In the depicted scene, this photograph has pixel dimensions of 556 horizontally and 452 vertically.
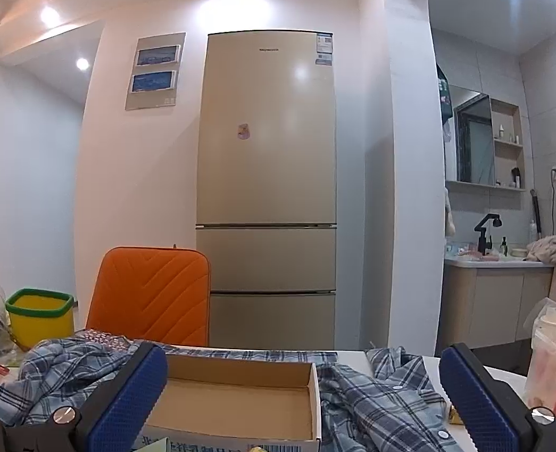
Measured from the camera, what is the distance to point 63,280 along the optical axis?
2.992m

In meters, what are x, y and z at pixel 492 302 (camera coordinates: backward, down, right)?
(-1.246, 0.342, 0.988)

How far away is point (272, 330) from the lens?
1.177 m

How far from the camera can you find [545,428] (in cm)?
4.7

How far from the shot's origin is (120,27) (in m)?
1.706

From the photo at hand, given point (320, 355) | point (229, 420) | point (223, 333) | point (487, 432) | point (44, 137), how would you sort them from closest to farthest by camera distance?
point (487, 432) → point (229, 420) → point (320, 355) → point (223, 333) → point (44, 137)

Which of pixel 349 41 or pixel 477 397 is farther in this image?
pixel 349 41

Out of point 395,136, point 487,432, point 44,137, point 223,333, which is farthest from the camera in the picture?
point 44,137

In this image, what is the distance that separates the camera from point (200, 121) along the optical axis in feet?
3.909

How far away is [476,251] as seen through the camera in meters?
1.652

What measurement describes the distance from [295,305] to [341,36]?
5.132 ft

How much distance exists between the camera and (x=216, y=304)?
3.878 feet

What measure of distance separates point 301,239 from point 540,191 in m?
1.688

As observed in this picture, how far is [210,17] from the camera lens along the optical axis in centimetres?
170.2

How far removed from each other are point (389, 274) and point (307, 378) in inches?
38.56

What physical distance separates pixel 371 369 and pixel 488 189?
1703 mm

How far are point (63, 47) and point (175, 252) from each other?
8.162ft

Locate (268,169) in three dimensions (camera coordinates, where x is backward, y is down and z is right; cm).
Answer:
(-118.9, -20.7, -3.6)

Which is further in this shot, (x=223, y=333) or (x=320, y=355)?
(x=223, y=333)

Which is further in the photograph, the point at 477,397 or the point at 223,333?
the point at 223,333

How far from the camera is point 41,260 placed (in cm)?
264.0

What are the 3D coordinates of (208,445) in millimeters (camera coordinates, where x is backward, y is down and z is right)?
(-246, 199, -68)

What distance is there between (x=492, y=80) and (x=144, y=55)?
2.245m
